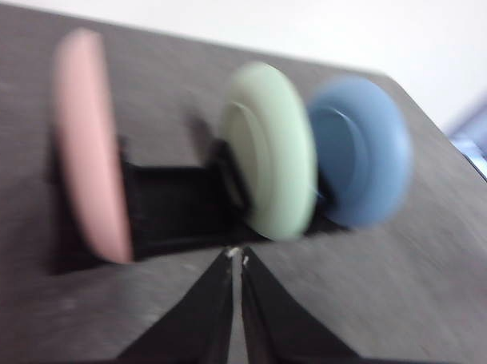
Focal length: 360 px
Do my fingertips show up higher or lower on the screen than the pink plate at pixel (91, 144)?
Lower.

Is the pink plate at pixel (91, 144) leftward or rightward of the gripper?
Left.

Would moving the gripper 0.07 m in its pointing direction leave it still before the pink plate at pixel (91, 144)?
Yes.

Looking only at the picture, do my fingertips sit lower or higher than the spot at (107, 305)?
Higher.

